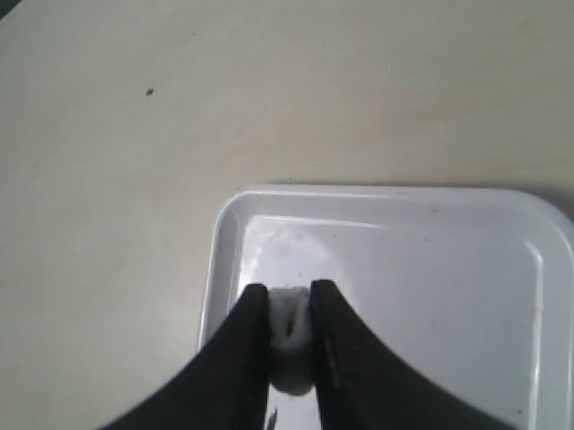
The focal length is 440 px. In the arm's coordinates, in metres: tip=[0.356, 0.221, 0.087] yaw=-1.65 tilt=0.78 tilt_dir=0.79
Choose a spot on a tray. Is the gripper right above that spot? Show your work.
Tray: at (457, 273)
Where the gripper would land: (422, 292)
Gap right in the image ~ 0.015 m
Gap up in the image ~ 0.009 m
Image right, in the arm's axes = (cos(yaw), sin(yaw)) = (cos(-1.65), sin(-1.65)) = (-0.079, -0.997)
Image up, in the arm's axes = (-sin(yaw), cos(yaw)) = (0.997, -0.079)
Move = gap right * image right + gap up * image up = 0.015 * (-0.079, -0.997) + 0.009 * (0.997, -0.079) = (0.008, -0.016) m
Target = tip + move = (0.356, 0.221) + (0.008, -0.016) = (0.364, 0.205) m
Distance to move = sqrt(0.008**2 + (-0.016)**2) = 0.018 m
Lined up (within 0.02 m)? 0.018 < 0.02, so yes
